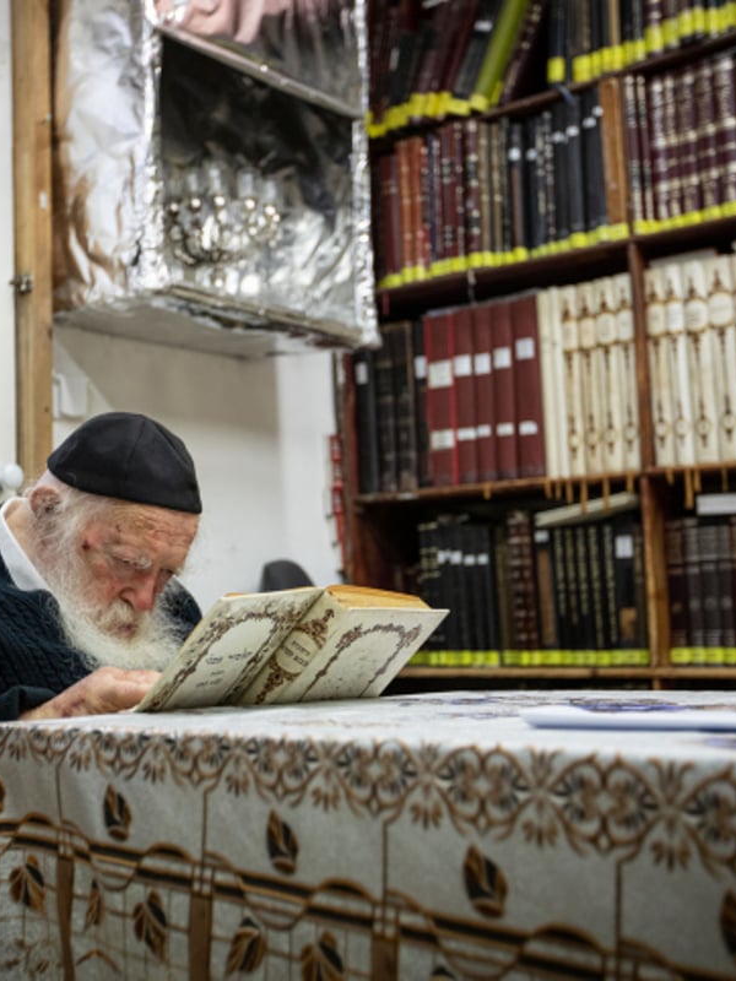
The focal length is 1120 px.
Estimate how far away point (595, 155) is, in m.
2.824
